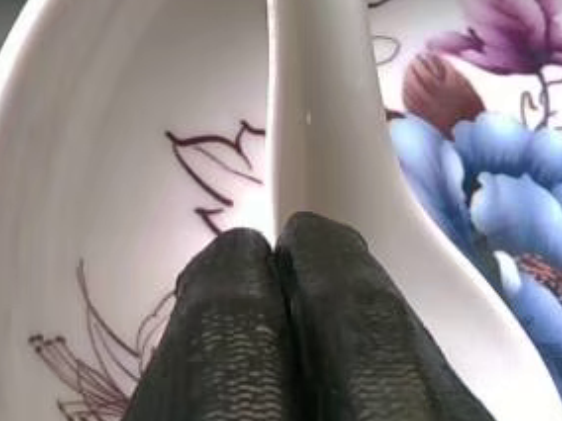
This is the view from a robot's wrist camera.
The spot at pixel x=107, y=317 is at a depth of 11.3 centimeters.
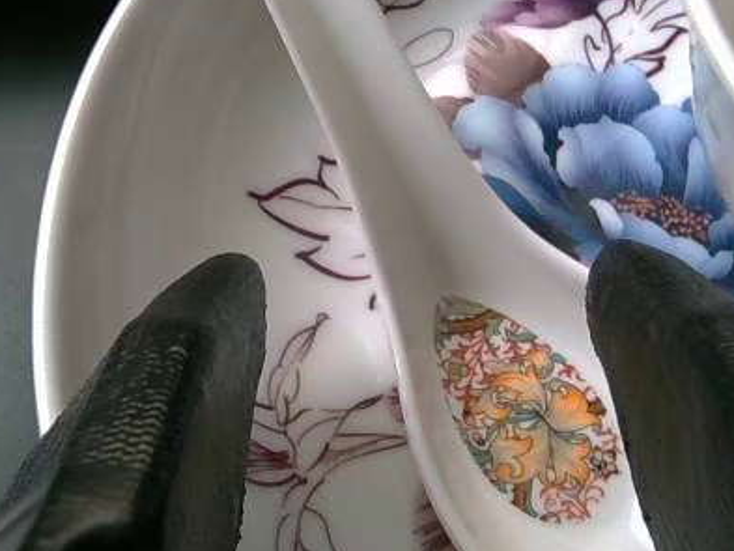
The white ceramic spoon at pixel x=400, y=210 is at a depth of 12.7 centimeters.
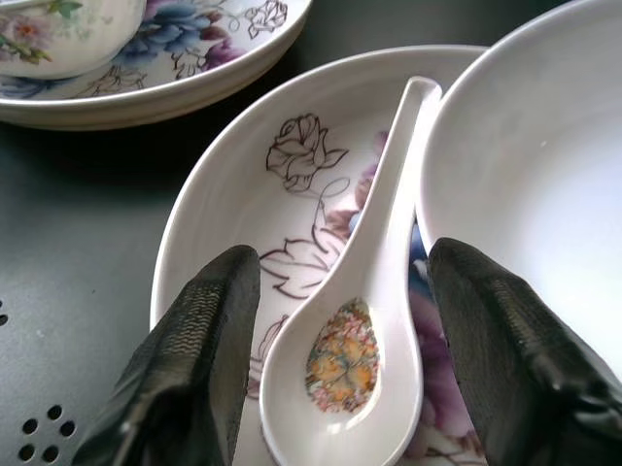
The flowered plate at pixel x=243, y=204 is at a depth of 14.4 centimeters.
